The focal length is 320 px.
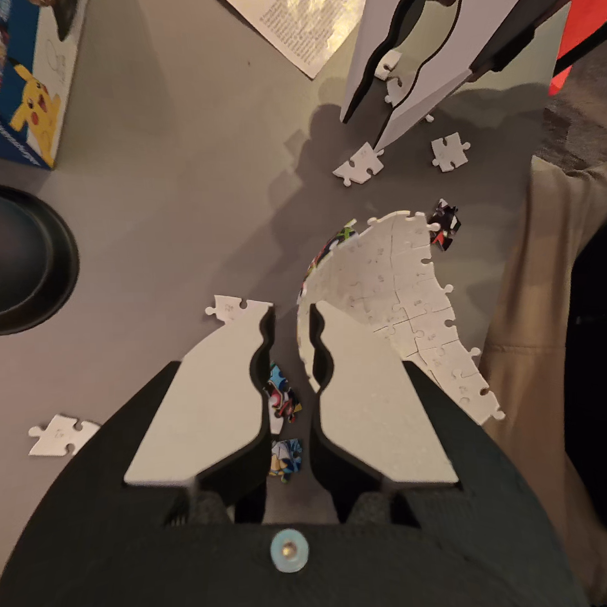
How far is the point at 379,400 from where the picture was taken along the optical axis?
79 millimetres

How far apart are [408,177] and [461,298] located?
0.109 meters

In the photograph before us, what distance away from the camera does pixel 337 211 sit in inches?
9.89

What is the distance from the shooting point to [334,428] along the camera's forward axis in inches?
2.79

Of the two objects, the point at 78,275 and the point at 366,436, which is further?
the point at 78,275

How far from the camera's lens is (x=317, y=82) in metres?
0.261

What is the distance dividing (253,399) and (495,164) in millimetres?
317

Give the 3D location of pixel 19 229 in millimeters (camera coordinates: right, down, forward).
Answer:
(-166, -42, 182)

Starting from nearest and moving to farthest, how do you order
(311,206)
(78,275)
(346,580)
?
(346,580) → (78,275) → (311,206)

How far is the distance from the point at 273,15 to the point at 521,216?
0.899 feet

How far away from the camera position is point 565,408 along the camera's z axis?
28.3 centimetres

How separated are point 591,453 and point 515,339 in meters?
0.108

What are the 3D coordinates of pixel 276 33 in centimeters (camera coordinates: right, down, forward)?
(-2.1, -20.0, 25.6)

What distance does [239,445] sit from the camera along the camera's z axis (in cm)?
6.6

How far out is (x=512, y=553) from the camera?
50 mm

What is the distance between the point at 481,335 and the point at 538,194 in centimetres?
16.3

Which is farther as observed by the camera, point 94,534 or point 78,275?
point 78,275

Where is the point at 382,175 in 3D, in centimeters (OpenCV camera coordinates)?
(6.2, -10.0, 26.5)

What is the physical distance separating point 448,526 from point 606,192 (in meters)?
0.432

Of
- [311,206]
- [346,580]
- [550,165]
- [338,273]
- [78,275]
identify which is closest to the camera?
[346,580]

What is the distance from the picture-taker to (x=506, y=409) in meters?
0.278

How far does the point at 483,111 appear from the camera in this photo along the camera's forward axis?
0.299m

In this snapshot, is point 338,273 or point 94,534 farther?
point 338,273
